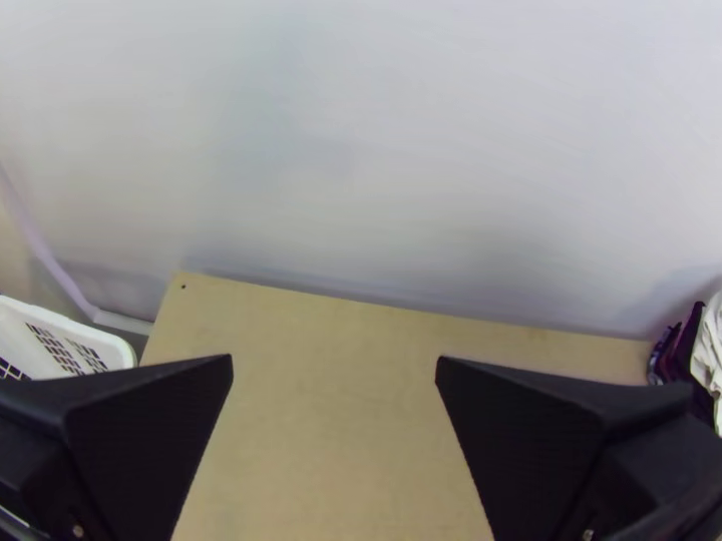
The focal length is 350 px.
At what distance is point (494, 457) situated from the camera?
2.86 inches

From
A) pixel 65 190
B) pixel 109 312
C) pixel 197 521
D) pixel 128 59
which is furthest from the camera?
pixel 109 312

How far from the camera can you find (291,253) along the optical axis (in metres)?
0.52

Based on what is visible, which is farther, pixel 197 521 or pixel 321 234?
pixel 321 234

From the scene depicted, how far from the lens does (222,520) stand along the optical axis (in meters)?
0.30

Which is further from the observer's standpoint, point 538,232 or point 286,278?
point 286,278

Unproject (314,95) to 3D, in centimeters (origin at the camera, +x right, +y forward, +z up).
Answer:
(-4.5, 31.8, 17.9)

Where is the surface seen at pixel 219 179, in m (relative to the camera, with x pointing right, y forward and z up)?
(-0.181, 0.409, 0.118)

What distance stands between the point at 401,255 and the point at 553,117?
0.952 feet

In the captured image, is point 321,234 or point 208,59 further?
point 321,234

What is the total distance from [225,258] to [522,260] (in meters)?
0.48

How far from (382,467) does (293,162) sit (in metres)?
0.38

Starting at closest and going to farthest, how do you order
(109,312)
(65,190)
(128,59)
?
1. (128,59)
2. (65,190)
3. (109,312)

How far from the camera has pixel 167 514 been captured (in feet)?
0.19

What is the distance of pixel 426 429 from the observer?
0.41 metres

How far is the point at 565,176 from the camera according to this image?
372mm

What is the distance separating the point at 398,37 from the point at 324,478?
0.48 m

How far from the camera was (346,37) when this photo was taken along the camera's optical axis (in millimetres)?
266

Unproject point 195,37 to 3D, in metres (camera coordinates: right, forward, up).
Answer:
(-0.157, 0.255, 0.233)

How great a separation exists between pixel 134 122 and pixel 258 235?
0.24 m

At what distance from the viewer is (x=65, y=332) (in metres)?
0.40

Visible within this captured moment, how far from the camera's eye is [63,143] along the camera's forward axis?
1.090ft

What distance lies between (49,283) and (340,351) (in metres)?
0.78
